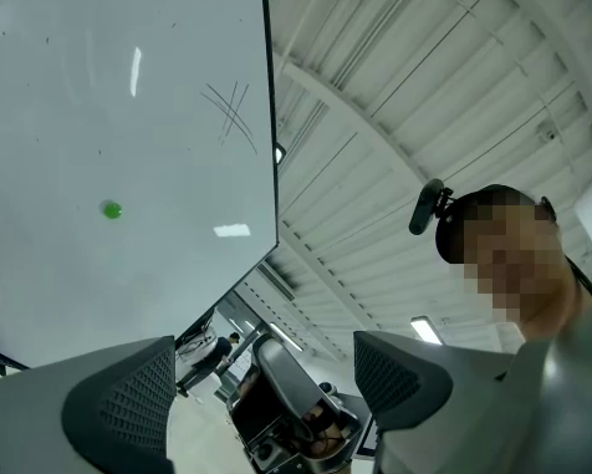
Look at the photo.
Estimate the distance that separates the point at <146, 219> and the point at <393, 147>. Measure in inches. Answer in JSON. -> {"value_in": 66.0}
Which is nearer to the camera, would you say: the point at <268, 342> or the point at <371, 232>? Answer in JSON. -> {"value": "point at <268, 342>"}
quick check: the point at <152, 162> or the point at <322, 366> closer to cam? Answer in JSON. -> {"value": "point at <152, 162>"}
Checking: how far is the point at <393, 147> from my camera right now, in inches? Answer in JSON. -> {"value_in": 54.3}
Distance, the point at <268, 342> to the point at <322, 366>, in inches? Answer in JSON. -> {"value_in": 180.3}
Say which is more distant from the camera: the point at <124, 363> or the point at <146, 219>. Answer in JSON. -> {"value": "point at <146, 219>"}
Can you measure the point at <152, 162> to the point at <371, 232>, in inches? Answer in JSON. -> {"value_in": 83.7}
